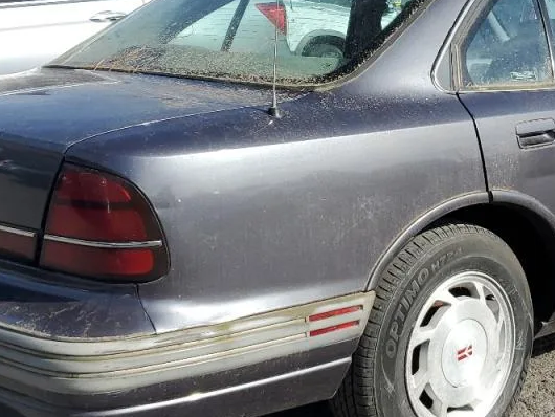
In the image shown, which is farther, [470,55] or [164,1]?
[164,1]

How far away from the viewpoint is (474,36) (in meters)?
3.33

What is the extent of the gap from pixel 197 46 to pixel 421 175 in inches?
39.1

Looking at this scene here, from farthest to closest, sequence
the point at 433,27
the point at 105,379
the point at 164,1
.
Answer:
the point at 164,1 → the point at 433,27 → the point at 105,379

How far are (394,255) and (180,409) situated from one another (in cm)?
71

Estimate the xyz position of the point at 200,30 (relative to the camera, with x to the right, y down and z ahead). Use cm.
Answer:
(-25, -60, 372)

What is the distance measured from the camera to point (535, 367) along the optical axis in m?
4.10

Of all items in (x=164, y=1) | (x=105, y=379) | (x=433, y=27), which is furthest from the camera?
(x=164, y=1)

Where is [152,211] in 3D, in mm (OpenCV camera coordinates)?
(-290, 6, 2618)

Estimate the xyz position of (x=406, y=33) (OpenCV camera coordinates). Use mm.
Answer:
(384, -521, 3215)

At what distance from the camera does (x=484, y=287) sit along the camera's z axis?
3239mm

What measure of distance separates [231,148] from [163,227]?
0.27 m

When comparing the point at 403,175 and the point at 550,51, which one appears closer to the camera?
the point at 403,175

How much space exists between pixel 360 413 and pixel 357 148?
2.38ft

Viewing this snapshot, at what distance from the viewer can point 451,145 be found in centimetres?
309

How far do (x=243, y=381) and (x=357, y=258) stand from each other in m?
0.44

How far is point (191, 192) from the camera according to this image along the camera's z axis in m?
2.66

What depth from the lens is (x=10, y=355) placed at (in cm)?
267

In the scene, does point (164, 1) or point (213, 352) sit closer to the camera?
point (213, 352)

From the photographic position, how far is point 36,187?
277 centimetres

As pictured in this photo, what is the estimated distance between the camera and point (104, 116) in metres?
2.89

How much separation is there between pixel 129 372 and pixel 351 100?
970mm

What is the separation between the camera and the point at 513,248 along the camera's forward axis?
11.4 ft
